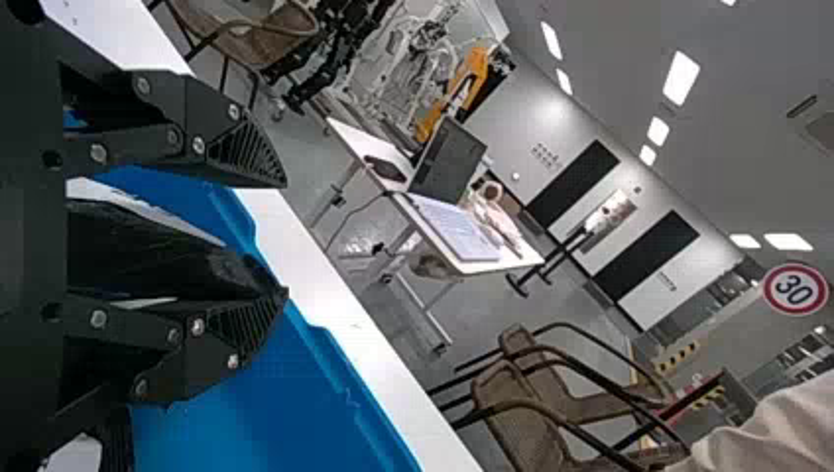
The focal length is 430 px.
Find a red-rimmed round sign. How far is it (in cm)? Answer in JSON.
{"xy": [797, 290], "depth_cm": 371.4}
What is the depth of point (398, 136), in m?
5.472
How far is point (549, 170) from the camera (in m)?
7.310
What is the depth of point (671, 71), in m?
4.513
